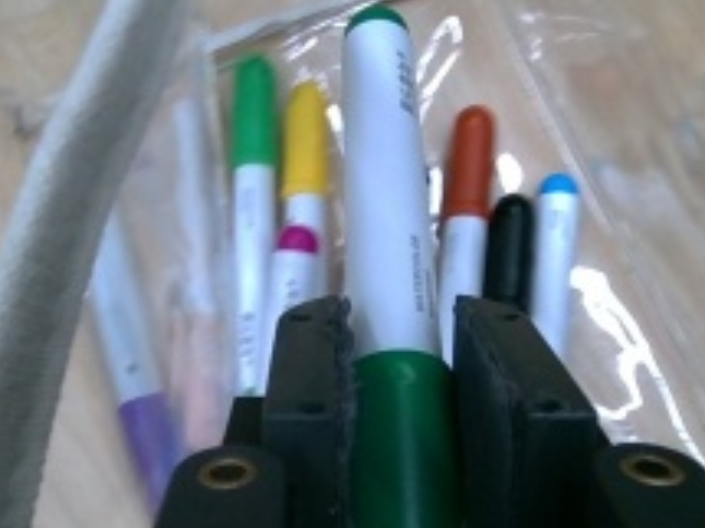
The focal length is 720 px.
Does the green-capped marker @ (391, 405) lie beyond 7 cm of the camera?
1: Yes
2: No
1

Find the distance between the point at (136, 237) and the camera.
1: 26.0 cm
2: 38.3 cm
1

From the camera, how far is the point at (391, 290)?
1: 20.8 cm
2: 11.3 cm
2

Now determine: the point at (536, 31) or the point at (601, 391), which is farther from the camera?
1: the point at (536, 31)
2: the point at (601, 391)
1

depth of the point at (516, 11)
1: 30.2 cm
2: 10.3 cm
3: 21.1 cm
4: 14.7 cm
1

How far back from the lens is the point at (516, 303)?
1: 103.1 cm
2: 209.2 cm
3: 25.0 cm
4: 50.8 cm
3

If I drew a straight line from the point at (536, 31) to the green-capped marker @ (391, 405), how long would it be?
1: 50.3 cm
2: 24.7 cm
2

